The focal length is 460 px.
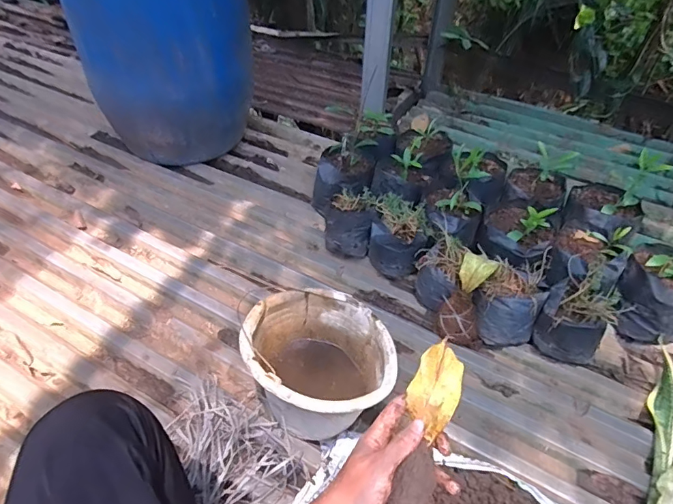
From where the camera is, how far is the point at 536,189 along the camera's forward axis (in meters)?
1.09

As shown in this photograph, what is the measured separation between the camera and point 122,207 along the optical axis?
1215 mm

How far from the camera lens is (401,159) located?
113.4 centimetres

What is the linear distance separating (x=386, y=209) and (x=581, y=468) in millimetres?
610

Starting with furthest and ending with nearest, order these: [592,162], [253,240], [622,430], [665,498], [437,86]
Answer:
[437,86] > [592,162] > [253,240] > [622,430] > [665,498]

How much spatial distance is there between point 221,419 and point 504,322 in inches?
21.79

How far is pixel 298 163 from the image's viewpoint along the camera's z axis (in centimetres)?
142.3

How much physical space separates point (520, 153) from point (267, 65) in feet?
3.41

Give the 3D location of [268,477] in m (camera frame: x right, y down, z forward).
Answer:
(-0.106, 0.353, 0.726)

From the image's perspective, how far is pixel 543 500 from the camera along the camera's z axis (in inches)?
25.24

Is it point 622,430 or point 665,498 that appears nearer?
point 665,498

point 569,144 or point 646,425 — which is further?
point 569,144

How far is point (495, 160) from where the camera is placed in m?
1.16

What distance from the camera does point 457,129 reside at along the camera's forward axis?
155.6 cm

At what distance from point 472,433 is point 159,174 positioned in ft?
3.51

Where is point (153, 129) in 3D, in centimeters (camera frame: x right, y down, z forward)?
(-50.0, -33.3, 126.2)

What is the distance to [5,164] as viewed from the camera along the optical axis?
1.31m

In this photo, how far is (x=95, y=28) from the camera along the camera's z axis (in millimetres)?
1042

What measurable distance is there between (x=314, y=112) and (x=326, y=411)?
1.22 meters

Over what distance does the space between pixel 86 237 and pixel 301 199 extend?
21.81 inches

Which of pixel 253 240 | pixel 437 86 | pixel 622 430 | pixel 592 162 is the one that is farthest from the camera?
pixel 437 86

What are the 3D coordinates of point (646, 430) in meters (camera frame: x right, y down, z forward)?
(0.540, 0.311, 0.816)

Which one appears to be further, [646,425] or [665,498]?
[646,425]
